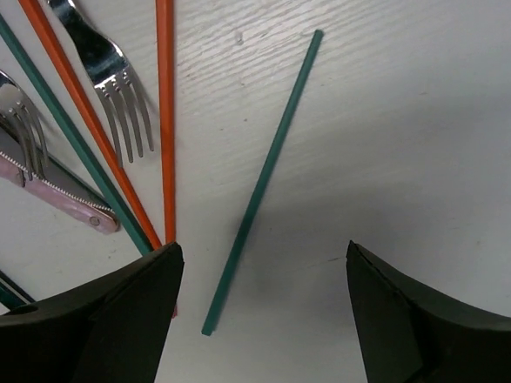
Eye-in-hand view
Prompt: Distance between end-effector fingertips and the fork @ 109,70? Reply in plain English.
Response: The fork @ 109,70 lies roughly 12.5 cm from the fingertips.

